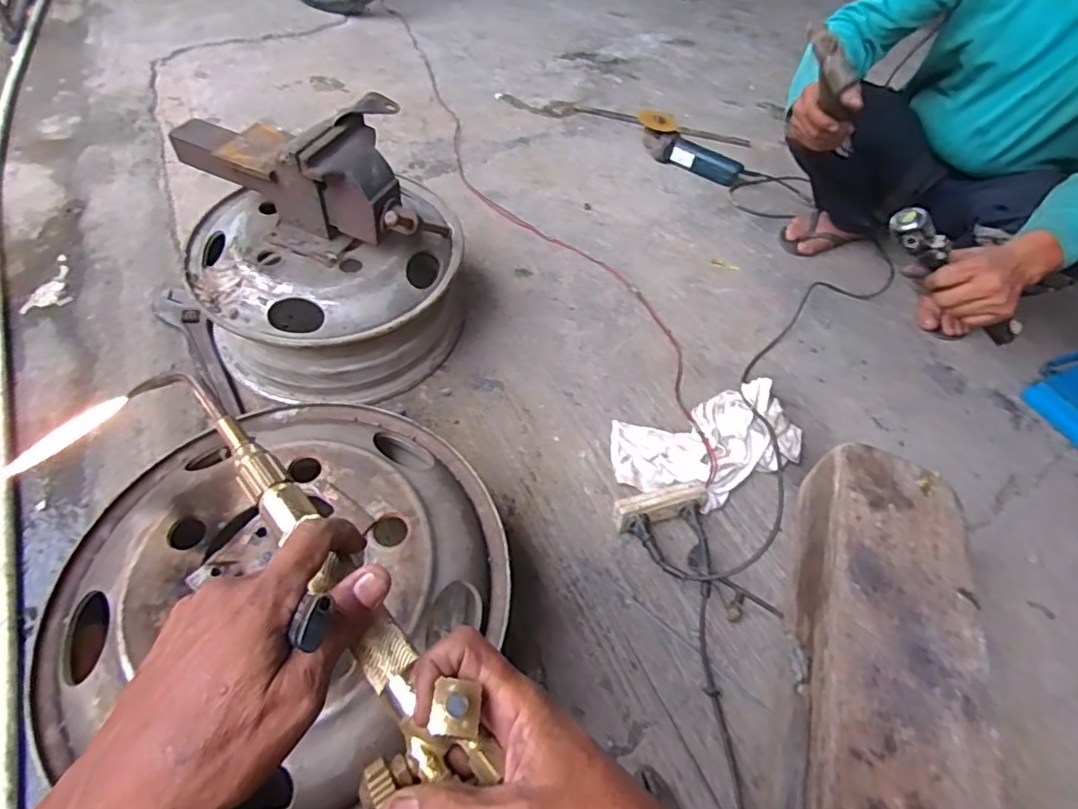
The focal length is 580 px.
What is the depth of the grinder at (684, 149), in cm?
148.4
